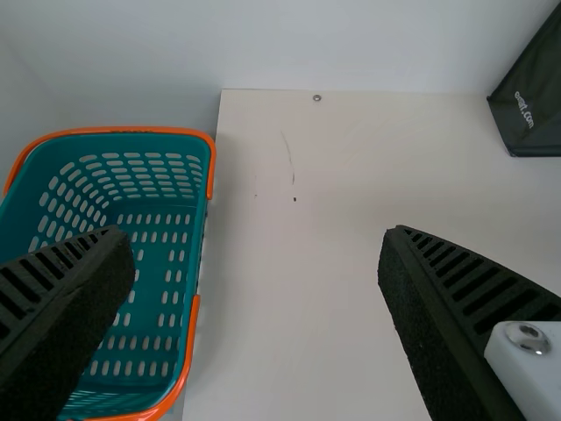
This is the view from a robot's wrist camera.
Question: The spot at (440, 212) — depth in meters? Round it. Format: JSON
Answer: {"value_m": 0.51}

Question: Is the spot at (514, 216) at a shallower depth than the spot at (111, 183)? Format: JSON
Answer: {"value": true}

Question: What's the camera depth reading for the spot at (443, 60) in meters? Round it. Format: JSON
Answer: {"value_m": 0.56}

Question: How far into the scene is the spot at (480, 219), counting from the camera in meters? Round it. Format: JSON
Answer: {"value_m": 0.50}

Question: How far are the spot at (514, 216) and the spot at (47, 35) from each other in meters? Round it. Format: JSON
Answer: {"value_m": 0.77}

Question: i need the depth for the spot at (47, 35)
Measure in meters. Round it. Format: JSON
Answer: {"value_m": 0.53}

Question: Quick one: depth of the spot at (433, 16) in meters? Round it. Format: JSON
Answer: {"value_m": 0.49}

